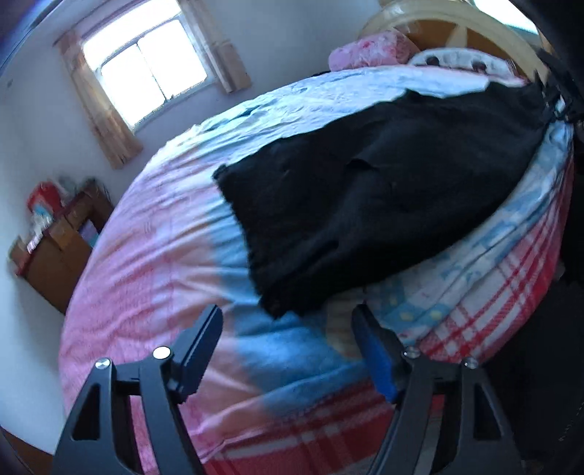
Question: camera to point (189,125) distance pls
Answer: Roughly 73.0 inches.

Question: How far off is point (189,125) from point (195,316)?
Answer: That's roughly 91.6 inches.

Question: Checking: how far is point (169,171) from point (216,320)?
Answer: Around 15.9 inches.

